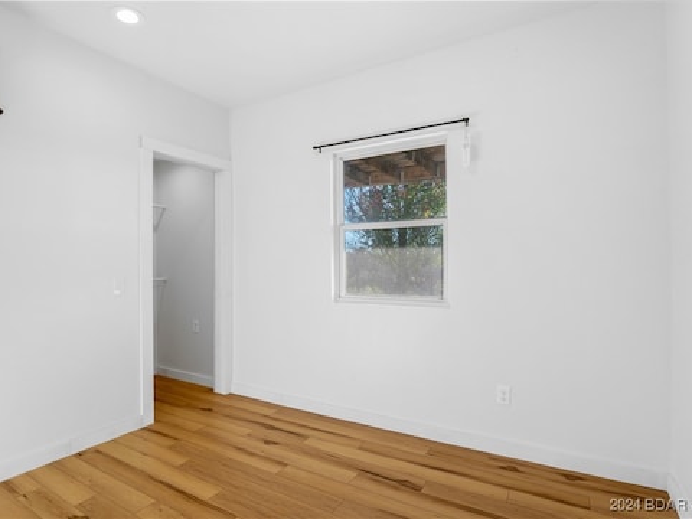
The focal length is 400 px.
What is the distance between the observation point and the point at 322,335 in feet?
10.5

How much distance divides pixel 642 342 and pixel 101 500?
2881mm

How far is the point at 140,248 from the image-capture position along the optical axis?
2815 mm

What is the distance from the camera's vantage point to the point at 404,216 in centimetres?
294

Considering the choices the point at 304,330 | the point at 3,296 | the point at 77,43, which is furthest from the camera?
the point at 304,330

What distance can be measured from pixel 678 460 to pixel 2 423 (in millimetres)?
3458

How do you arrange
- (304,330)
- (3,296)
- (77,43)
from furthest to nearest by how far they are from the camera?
(304,330)
(77,43)
(3,296)

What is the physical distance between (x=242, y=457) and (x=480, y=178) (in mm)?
2283

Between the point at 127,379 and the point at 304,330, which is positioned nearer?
the point at 127,379

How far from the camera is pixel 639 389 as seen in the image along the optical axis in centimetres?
222

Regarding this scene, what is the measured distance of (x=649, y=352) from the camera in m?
2.20

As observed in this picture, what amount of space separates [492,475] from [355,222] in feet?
6.13

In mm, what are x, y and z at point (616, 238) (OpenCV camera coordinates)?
(1449, -113, 2265)

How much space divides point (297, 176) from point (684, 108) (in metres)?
2.37

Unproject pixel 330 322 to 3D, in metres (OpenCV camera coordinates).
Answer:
(-0.13, 0.49, 3.16)

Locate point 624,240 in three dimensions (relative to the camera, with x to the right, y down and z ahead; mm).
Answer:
(1480, -104, 2245)

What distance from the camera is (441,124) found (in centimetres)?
268

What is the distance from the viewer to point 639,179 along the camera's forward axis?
2215 mm

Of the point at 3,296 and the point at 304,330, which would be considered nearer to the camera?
the point at 3,296

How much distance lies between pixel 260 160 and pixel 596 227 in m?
2.53

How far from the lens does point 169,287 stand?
164 inches

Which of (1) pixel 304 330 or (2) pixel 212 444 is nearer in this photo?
(2) pixel 212 444

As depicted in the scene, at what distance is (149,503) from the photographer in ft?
6.29
